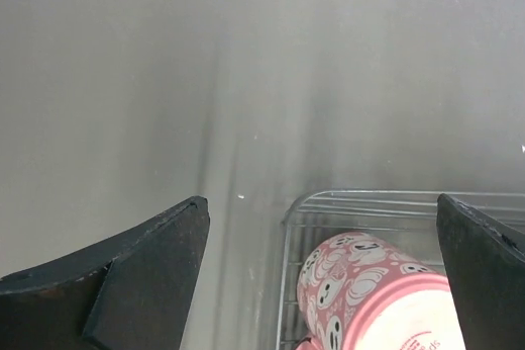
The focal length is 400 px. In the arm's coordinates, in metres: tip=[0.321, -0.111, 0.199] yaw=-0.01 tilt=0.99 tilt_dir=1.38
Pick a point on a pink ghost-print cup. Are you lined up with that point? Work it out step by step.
Pink ghost-print cup: at (384, 316)
Where the gripper would land if lowered vertically: (263, 199)
Error right in the picture ≈ 0.045 m
Error up in the picture ≈ -0.058 m
Picture right, in the arm's axes = (cos(yaw), sin(yaw)) = (cos(-0.01), sin(-0.01)) = (1.000, -0.010)
Picture up, in the arm's axes = (-sin(yaw), cos(yaw)) = (0.010, 1.000)
Move = error right · picture right + error up · picture up = 0.045 · (1.000, -0.010) + (-0.058) · (0.010, 1.000) = (0.044, -0.058) m
Goal = tip + move = (0.321, -0.111) + (0.044, -0.058) = (0.365, -0.169) m
Length of the move = √(0.044² + (-0.058)²) = 0.073 m
Lined up (within 0.02 m)? 0.073 ≥ 0.02, so no
